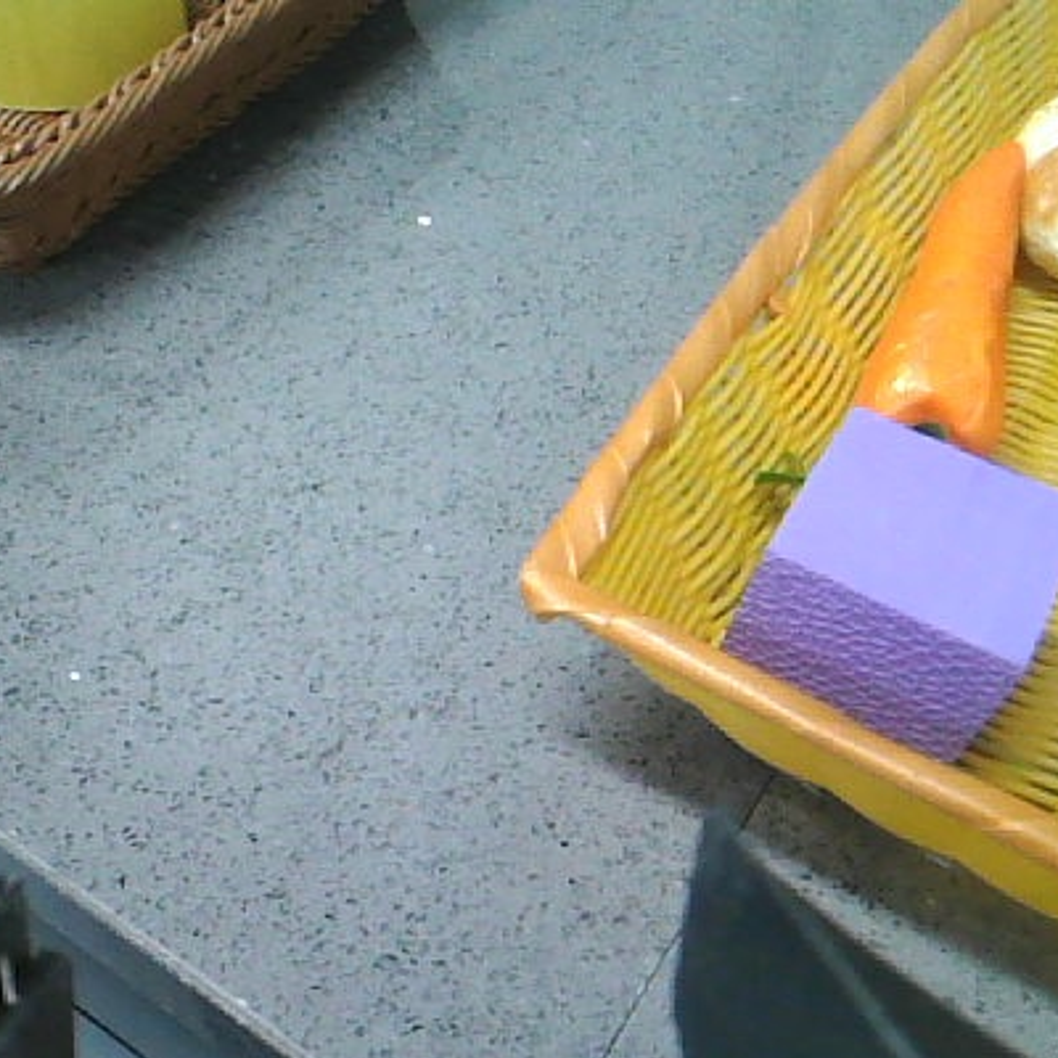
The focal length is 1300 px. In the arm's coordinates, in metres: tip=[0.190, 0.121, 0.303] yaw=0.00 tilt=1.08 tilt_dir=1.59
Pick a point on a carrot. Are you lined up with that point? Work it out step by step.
Carrot: pixel (937, 363)
Where the gripper would land if lowered vertically: below the picture
Offset right in the picture ≈ 0.163 m
Offset up in the picture ≈ 0.250 m
Picture right, in the arm's axes = (cos(yaw), sin(yaw)) = (cos(0.00), sin(0.00)) = (1.000, 0.000)
Picture up, in the arm's axes = (-sin(yaw), cos(yaw)) = (0.000, 1.000)
Move = offset right · picture right + offset up · picture up = 0.163 · (1.000, 0.000) + 0.250 · (0.000, 1.000) = (0.163, 0.250) m
Target = tip + move = (0.190, 0.121) + (0.163, 0.250) = (0.353, 0.371) m
Distance to move = √(0.163² + 0.250²) = 0.298 m
Lined up (within 0.02 m)? 0.298 ≥ 0.02, so no
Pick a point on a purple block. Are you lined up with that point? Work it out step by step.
Purple block: pixel (908, 583)
Where the gripper would land if lowered vertically: below the picture
Offset right in the picture ≈ 0.119 m
Offset up in the picture ≈ 0.145 m
Picture right, in the arm's axes = (cos(yaw), sin(yaw)) = (cos(0.00), sin(0.00)) = (1.000, 0.000)
Picture up, in the arm's axes = (-sin(yaw), cos(yaw)) = (0.000, 1.000)
Move = offset right · picture right + offset up · picture up = 0.119 · (1.000, 0.000) + 0.145 · (0.000, 1.000) = (0.119, 0.145) m
Target = tip + move = (0.190, 0.121) + (0.119, 0.145) = (0.309, 0.266) m
Distance to move = √(0.119² + 0.145²) = 0.188 m
Lined up (within 0.02 m)? 0.188 ≥ 0.02, so no
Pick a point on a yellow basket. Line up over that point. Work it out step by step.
Yellow basket: pixel (649, 556)
Where the gripper would land if lowered vertically: below the picture
Offset right in the picture ≈ 0.069 m
Offset up in the picture ≈ 0.176 m
Picture right, in the arm's axes = (cos(yaw), sin(yaw)) = (cos(0.00), sin(0.00)) = (1.000, 0.000)
Picture up, in the arm's axes = (-sin(yaw), cos(yaw)) = (0.000, 1.000)
Move = offset right · picture right + offset up · picture up = 0.069 · (1.000, 0.000) + 0.176 · (0.000, 1.000) = (0.069, 0.176) m
Target = tip + move = (0.190, 0.121) + (0.069, 0.176) = (0.259, 0.297) m
Distance to move = √(0.069² + 0.176²) = 0.189 m
Lined up to begin with (within 0.02 m)? 0.189 ≥ 0.02, so no
